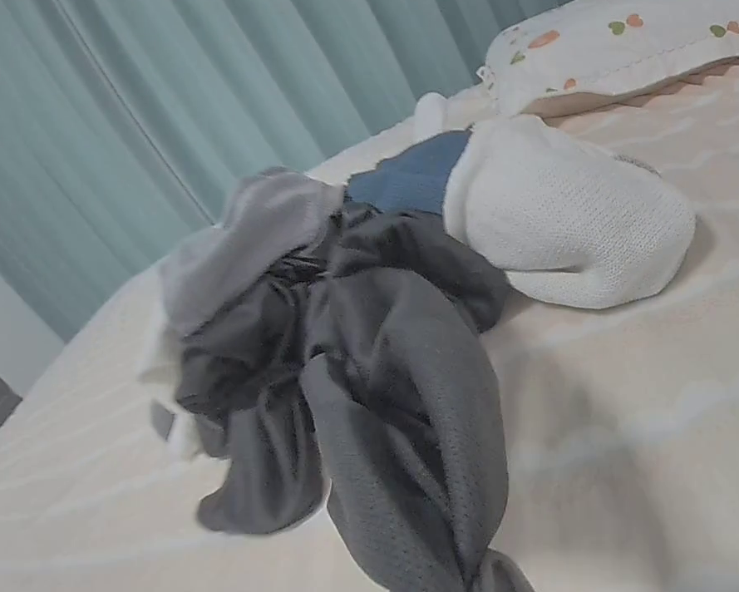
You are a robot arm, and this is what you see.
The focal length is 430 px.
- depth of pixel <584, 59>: 46 centimetres
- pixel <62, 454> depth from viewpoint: 58 centimetres
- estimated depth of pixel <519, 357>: 24 centimetres
